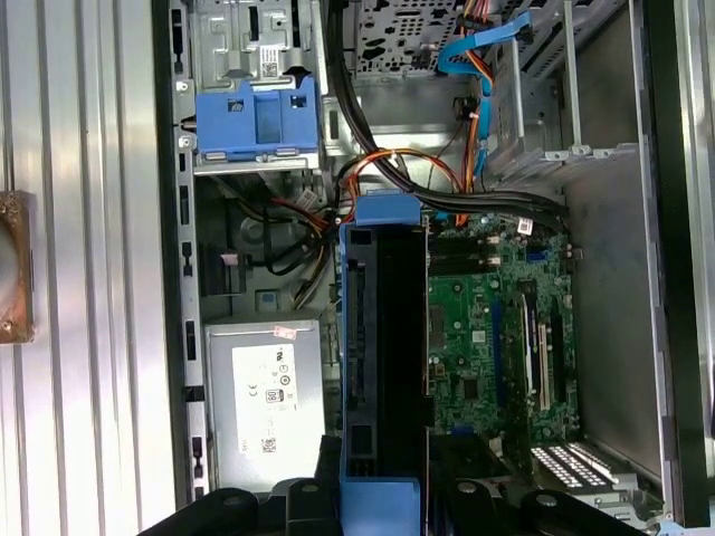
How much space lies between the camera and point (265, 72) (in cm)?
30.6

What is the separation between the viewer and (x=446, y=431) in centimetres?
44.9

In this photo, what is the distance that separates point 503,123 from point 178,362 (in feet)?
1.013

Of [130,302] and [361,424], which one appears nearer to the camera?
[361,424]

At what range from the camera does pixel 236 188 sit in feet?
1.278

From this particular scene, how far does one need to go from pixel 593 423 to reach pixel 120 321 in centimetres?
49.2

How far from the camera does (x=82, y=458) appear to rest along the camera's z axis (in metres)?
0.456

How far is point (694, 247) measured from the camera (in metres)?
0.299

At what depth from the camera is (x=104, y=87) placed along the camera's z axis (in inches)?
18.41

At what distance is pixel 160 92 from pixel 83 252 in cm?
24.8

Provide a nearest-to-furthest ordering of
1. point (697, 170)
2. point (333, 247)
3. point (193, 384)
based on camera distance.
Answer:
point (193, 384) → point (333, 247) → point (697, 170)

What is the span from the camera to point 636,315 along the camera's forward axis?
35.7 cm

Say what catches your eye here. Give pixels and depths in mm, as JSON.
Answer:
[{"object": "disk", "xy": [385, 357], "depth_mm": 127}, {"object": "grey power-supply box", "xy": [261, 402], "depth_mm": 305}, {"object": "carrier", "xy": [383, 500], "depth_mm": 118}]

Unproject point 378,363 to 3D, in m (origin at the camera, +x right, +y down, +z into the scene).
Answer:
(0.006, 0.026, 0.126)

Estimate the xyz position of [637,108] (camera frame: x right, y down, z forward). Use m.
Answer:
(0.197, -0.115, 0.307)

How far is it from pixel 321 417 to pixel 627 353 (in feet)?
0.861

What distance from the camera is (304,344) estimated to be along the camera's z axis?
30.7cm

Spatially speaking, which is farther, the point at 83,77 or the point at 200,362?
the point at 83,77
